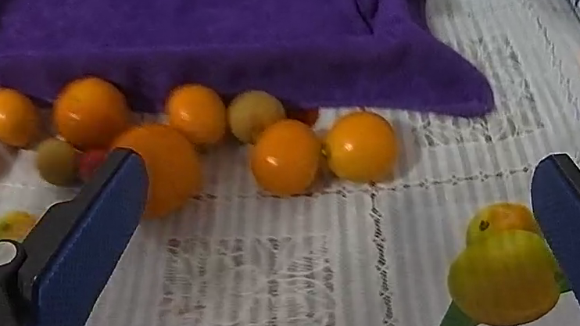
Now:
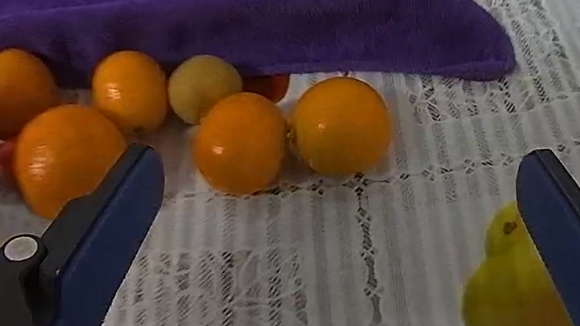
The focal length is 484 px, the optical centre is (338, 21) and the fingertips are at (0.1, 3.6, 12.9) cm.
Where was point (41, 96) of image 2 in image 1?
[119, 117]
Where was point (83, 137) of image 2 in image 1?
[165, 151]
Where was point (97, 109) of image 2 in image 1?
[175, 129]
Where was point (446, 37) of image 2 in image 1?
[441, 84]
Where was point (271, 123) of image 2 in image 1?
[310, 143]
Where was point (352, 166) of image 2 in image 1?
[368, 177]
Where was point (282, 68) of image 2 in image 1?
[314, 103]
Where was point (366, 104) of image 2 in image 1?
[379, 131]
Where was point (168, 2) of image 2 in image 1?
[229, 49]
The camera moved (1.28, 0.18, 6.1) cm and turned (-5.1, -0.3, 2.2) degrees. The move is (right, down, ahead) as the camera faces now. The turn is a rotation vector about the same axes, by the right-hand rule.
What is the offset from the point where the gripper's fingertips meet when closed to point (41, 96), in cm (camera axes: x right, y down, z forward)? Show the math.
Same point in image 1: (119, 117)
Lens distortion: too large to triangulate
Estimated depth ≈ 17.2 cm
Right of the camera ≈ -12.3 cm
Down from the camera ≈ 3.1 cm
Offset = (right, down, depth) − fingertips = (-12.3, 3.1, 17.2) − (0.1, 3.6, 12.9) = (-12.4, -0.5, 4.3) cm
Between the fingers? no
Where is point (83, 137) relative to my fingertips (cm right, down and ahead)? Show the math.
Same point in image 1: (165, 151)
Lens distortion: too large to triangulate
Estimated depth ≈ 14.1 cm
Right of the camera ≈ -8.5 cm
Down from the camera ≈ 3.8 cm
Offset = (right, down, depth) − fingertips = (-8.5, 3.8, 14.1) − (0.1, 3.6, 12.9) = (-8.6, 0.2, 1.2) cm
Between the fingers? no
